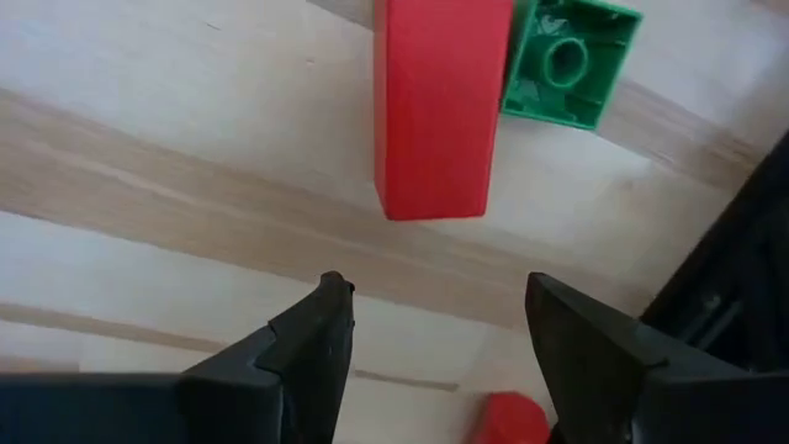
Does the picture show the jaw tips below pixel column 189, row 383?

no

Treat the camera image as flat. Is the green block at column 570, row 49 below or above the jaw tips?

above

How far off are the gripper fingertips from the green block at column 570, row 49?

0.085 m

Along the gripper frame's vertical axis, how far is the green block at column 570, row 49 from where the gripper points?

0.063 m up

